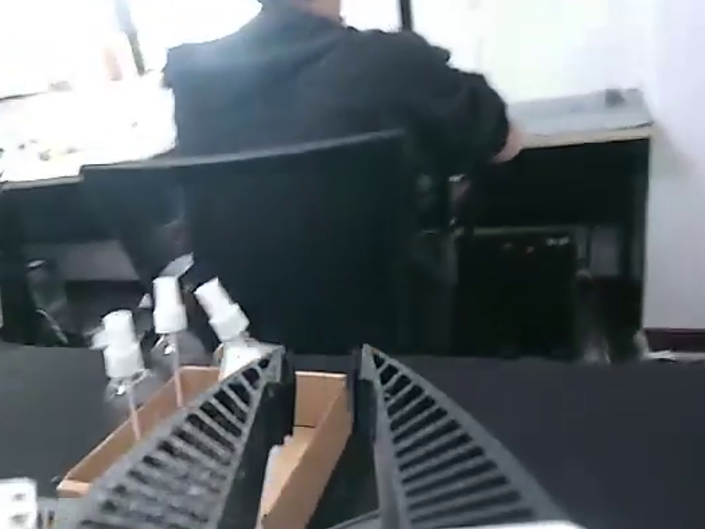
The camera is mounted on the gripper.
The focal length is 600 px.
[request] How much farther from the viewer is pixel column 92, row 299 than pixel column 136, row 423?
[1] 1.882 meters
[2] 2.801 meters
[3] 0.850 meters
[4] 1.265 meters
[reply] [1] 1.882 meters
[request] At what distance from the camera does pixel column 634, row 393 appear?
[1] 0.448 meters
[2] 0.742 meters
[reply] [1] 0.448 meters
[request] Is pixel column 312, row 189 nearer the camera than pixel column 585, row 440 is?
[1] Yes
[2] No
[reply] [2] No
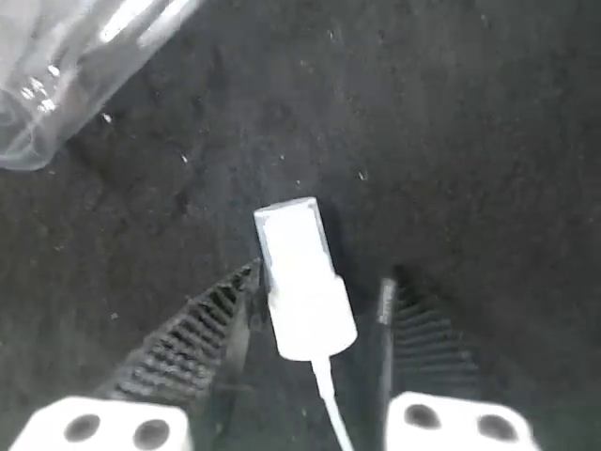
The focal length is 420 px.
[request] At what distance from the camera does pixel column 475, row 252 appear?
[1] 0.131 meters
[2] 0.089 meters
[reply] [1] 0.131 meters
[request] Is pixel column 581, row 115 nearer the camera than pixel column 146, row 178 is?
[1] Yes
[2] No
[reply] [1] Yes
